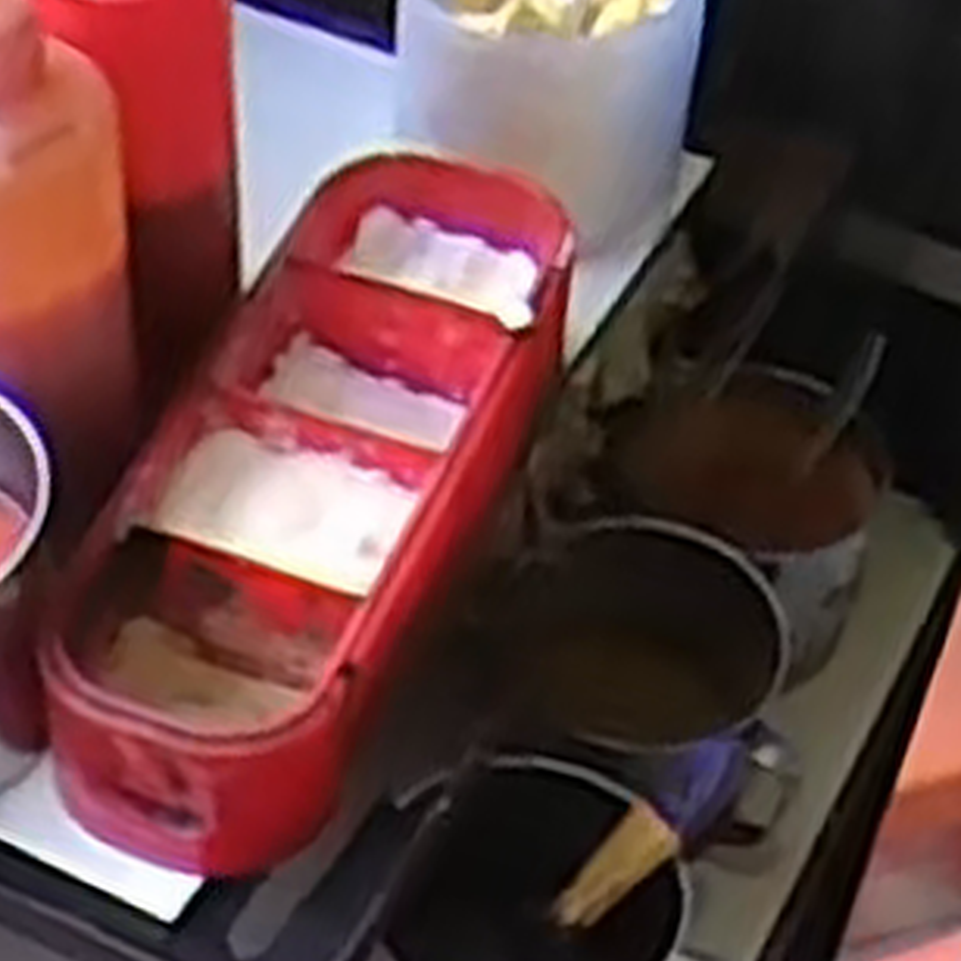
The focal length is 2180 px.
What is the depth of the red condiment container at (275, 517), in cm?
80.8
